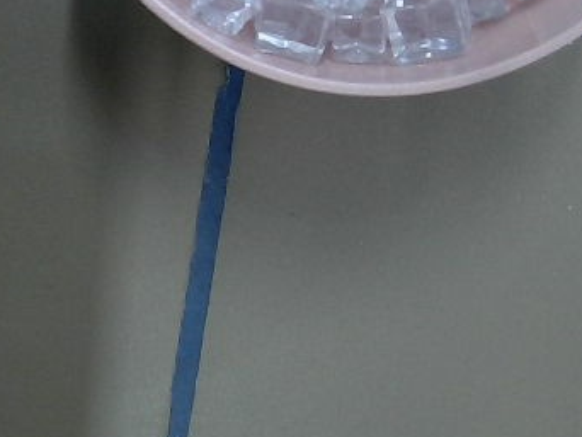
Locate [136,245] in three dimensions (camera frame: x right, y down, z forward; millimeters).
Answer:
(-65, 11, 326)

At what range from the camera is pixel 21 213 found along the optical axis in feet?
1.05

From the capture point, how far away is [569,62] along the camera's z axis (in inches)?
13.11

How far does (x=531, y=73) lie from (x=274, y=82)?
4.10 inches

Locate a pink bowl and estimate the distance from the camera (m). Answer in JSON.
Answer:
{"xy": [540, 38], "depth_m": 0.241}

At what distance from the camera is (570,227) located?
1.118 ft

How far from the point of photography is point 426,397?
344mm

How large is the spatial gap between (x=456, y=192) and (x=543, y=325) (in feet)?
0.22

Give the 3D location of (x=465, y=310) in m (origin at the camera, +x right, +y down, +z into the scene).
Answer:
(0.072, 0.039, 0.341)

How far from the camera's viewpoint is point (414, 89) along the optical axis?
0.23 metres

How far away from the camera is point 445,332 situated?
34.1 centimetres

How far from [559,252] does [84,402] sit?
210 mm

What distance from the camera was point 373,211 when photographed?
0.33 meters

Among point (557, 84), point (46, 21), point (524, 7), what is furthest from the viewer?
point (557, 84)

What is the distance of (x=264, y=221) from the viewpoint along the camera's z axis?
33.0cm

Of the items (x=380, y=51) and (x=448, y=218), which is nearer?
(x=380, y=51)

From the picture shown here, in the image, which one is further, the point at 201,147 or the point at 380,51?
the point at 201,147
